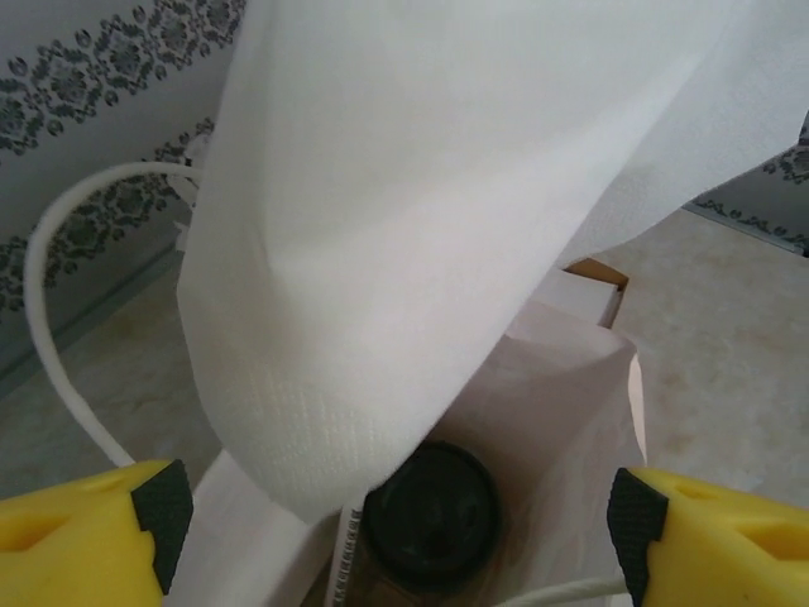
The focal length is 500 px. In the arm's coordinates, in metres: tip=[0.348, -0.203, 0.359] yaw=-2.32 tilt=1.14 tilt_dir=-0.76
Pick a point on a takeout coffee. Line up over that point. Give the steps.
Takeout coffee: at (430, 519)
Going straight down, the gripper lands: below the image
Offset right in the image ≈ 0.027 m
Offset up in the image ≈ 0.066 m
Image right, in the arm's axes = (cos(yaw), sin(yaw)) = (cos(-2.32), sin(-2.32)) = (-0.681, -0.732)
Image up, in the arm's axes = (-sin(yaw), cos(yaw)) = (0.732, -0.681)
Move = offset right × image right + offset up × image up = 0.027 × (-0.681, -0.732) + 0.066 × (0.732, -0.681) = (0.030, -0.065) m
Goal = tip + move = (0.348, -0.203) + (0.030, -0.065) = (0.378, -0.268) m
Distance to move = √(0.030² + (-0.065)²) = 0.072 m
Lined up to begin with (within 0.02 m)? 0.072 ≥ 0.02, so no
